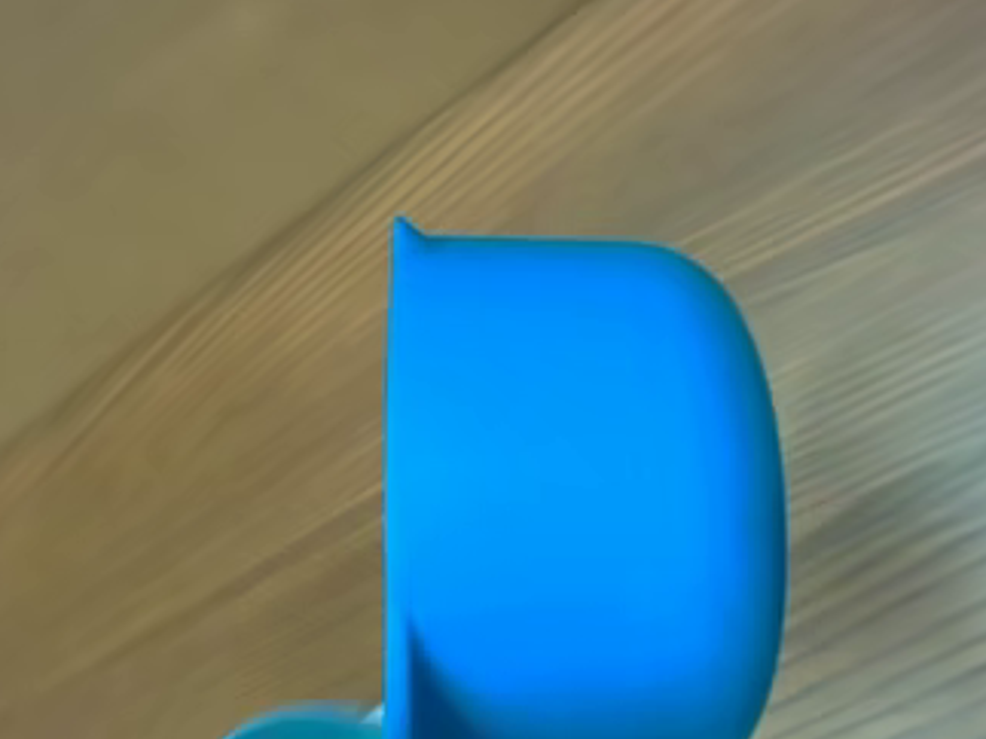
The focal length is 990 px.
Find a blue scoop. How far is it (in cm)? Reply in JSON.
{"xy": [584, 462], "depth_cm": 9.2}
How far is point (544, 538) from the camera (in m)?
0.09
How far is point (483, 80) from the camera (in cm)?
46.9
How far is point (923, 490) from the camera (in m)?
0.33
